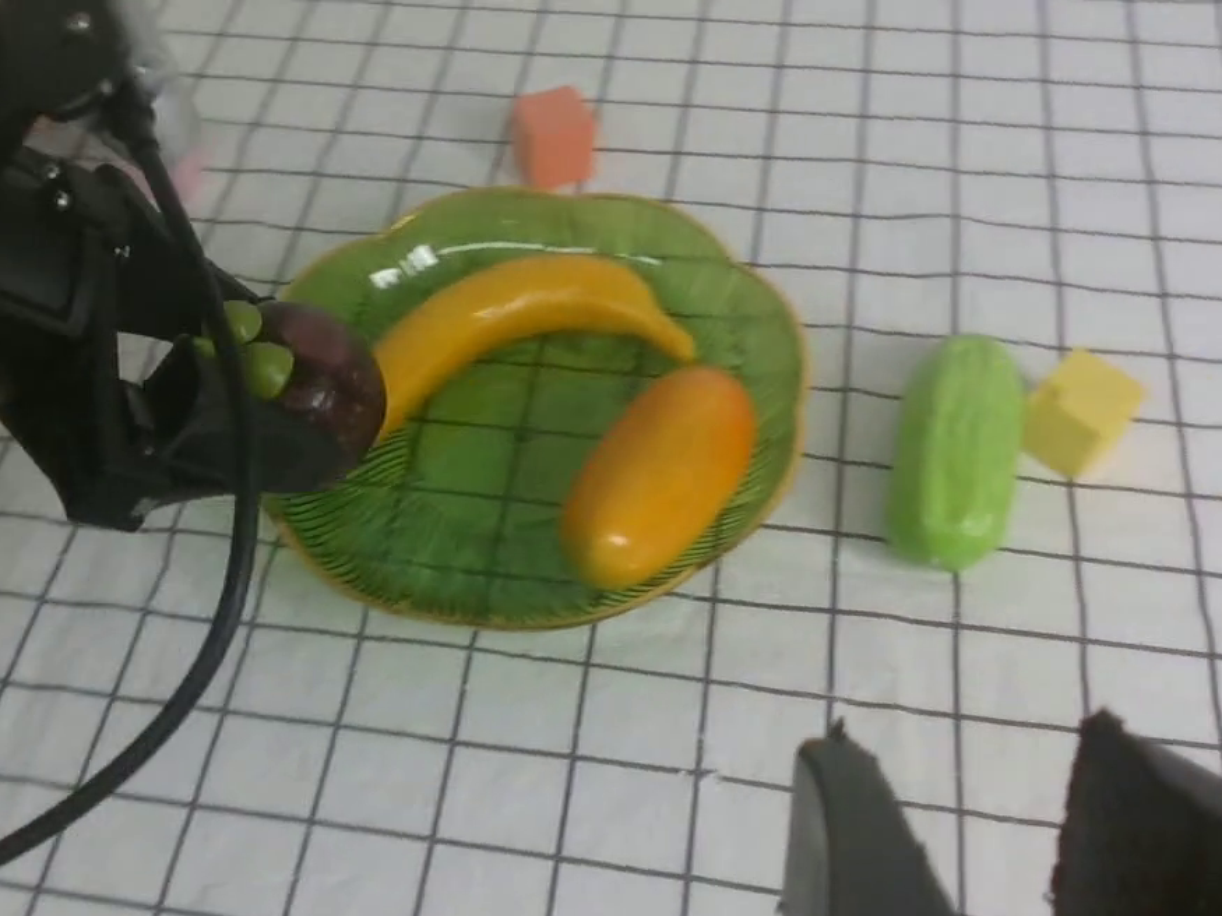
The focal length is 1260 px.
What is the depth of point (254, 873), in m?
0.484
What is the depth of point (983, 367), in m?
0.537
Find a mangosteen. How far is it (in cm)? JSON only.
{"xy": [323, 393], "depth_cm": 41.3}
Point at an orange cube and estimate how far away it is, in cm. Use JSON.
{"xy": [555, 136], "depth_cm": 66.0}
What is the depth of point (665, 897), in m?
0.465
